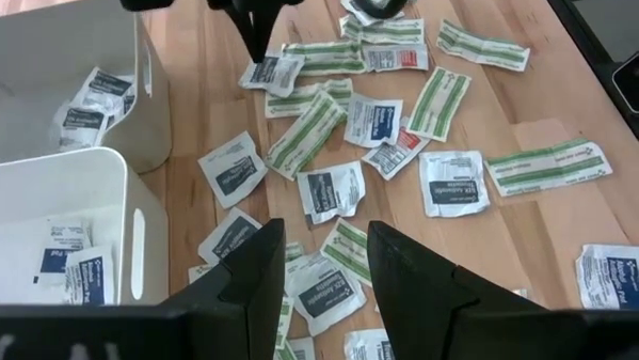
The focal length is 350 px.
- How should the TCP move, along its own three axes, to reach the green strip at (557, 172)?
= right 200 mm, down 33 mm and forward 169 mm
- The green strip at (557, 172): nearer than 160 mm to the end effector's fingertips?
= no
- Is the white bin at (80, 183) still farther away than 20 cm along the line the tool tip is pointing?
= no
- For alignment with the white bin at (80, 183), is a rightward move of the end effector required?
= no
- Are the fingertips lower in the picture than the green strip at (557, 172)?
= yes
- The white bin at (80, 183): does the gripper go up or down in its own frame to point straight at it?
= down
